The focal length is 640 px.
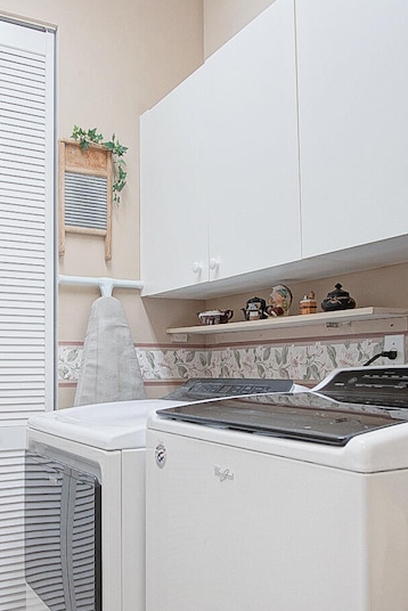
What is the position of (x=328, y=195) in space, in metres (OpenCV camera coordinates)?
(0.32, -0.28, 1.69)

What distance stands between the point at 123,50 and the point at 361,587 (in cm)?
246

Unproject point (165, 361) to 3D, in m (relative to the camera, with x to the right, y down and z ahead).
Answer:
(-0.17, 0.25, 2.77)

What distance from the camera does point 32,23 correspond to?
2579 mm

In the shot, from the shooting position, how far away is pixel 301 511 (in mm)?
1020

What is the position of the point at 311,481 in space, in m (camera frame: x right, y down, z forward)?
(0.17, 0.28, 1.00)

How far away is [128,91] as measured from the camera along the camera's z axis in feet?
9.13

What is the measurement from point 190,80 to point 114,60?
552 millimetres

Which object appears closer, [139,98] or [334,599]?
[334,599]

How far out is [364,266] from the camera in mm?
1961

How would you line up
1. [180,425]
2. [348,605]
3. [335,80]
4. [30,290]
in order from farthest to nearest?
[30,290], [335,80], [180,425], [348,605]

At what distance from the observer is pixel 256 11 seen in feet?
8.65

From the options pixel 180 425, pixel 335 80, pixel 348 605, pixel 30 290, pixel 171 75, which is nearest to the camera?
pixel 348 605

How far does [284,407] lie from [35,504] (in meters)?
0.99

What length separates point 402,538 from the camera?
0.93 m

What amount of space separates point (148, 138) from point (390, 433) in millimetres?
2020

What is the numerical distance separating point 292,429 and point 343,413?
15 cm

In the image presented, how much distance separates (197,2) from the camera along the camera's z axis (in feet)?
9.89

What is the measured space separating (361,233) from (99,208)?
4.45ft

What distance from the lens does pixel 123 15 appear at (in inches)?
110

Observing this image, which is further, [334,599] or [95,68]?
[95,68]

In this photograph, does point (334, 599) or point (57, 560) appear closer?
point (334, 599)

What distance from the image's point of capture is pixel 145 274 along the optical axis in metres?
2.70
